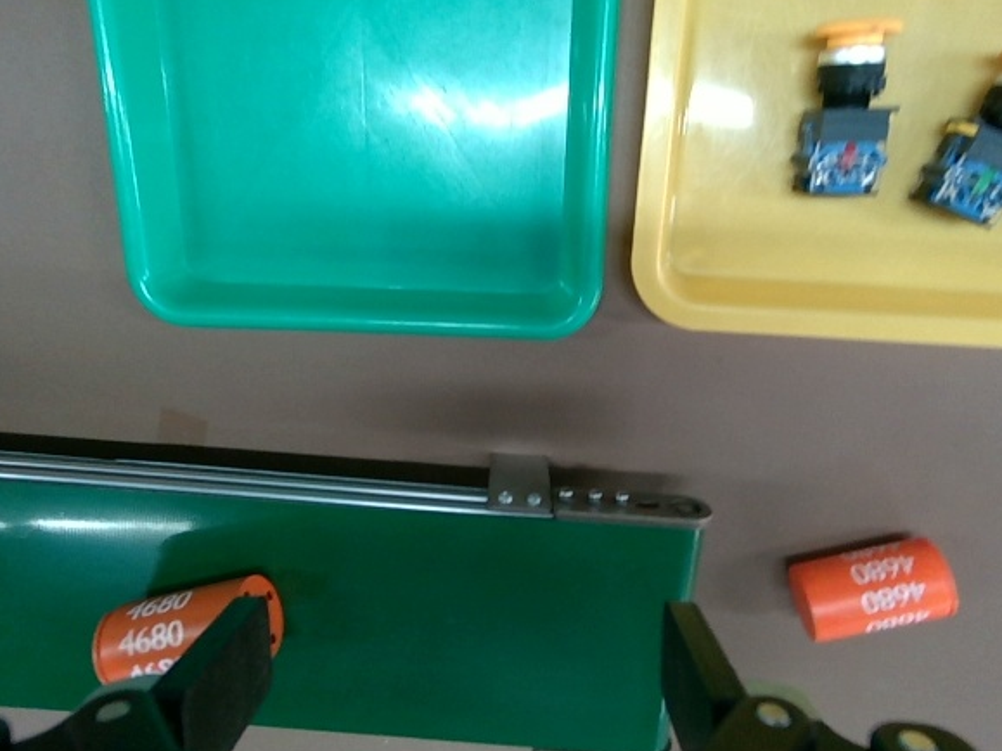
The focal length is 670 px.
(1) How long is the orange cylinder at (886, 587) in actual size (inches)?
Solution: Approximately 3.4 inches
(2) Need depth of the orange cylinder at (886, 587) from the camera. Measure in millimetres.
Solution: Approximately 385 millimetres
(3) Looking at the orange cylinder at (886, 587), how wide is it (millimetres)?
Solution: Approximately 46 millimetres
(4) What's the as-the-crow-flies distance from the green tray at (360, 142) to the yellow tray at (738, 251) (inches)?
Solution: Approximately 8.3 inches
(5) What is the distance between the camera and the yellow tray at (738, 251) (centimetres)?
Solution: Approximately 36.3 centimetres
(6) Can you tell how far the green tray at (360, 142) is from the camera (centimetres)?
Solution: Approximately 35.3 centimetres
